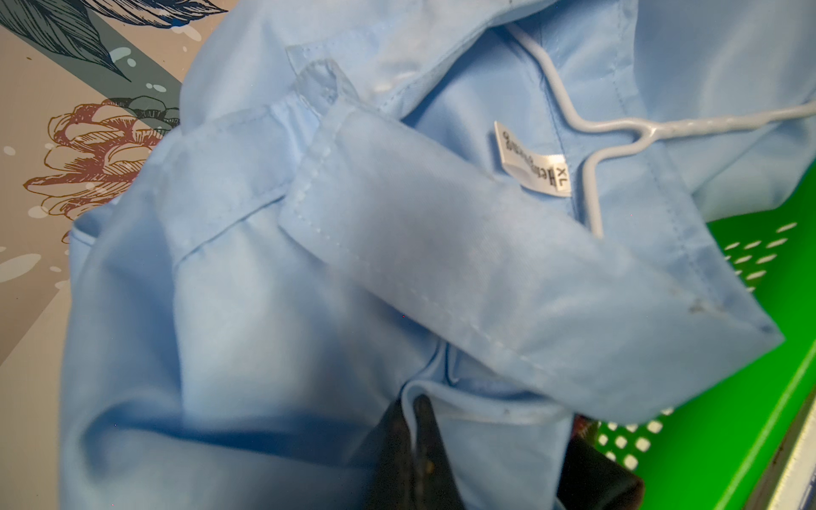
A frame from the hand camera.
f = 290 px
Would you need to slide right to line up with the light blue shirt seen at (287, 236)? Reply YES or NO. NO
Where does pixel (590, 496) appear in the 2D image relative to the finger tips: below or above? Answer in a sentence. In the 2D image, pixel (590, 496) is below the finger tips.
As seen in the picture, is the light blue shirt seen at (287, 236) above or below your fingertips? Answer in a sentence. In the picture, the light blue shirt seen at (287, 236) is above the fingertips.
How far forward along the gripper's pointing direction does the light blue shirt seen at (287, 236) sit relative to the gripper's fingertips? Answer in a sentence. Along the gripper's pointing direction, the light blue shirt seen at (287, 236) lies ahead of the fingertips by 18 mm.
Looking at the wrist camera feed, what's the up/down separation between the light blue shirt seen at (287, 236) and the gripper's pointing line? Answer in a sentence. In the tool frame, the up-or-down offset from the tool line to the light blue shirt seen at (287, 236) is 52 mm up.
